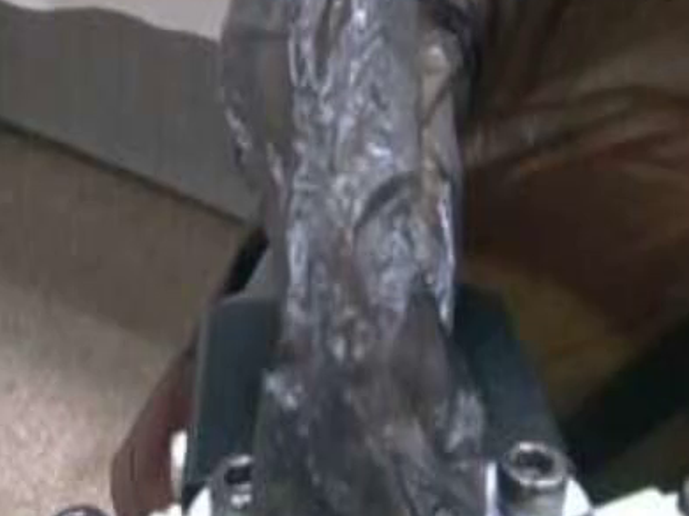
camera-to-surface at (97, 303) distance (metres): 0.665
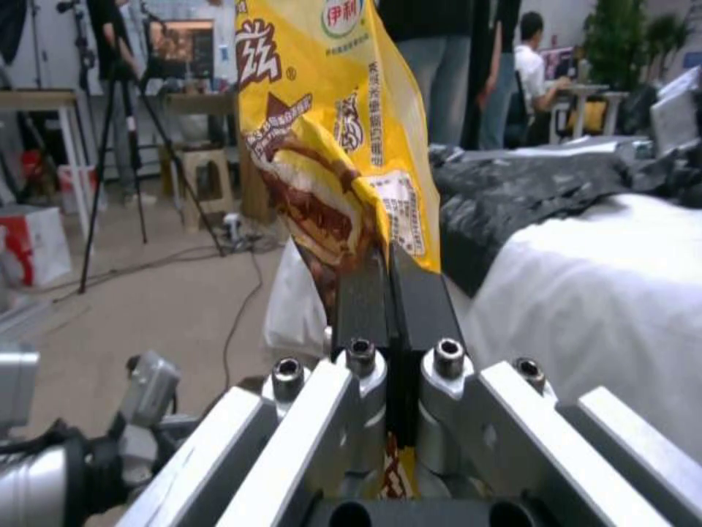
camera-to-surface at (405, 204) distance (metres): 0.149
